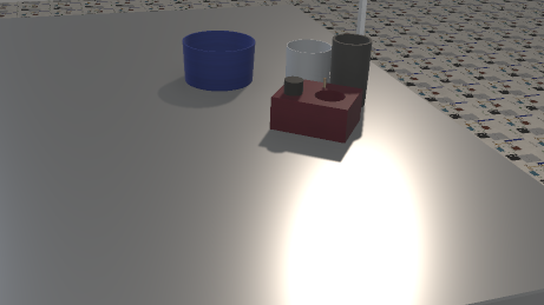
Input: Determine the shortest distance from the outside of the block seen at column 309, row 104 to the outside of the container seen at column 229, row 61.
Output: approx. 101 mm
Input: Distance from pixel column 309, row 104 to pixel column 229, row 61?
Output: approx. 193 mm
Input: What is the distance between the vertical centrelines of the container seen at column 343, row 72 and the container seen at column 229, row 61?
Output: approx. 218 mm
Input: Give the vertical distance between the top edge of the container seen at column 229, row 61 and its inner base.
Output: approx. 57 mm
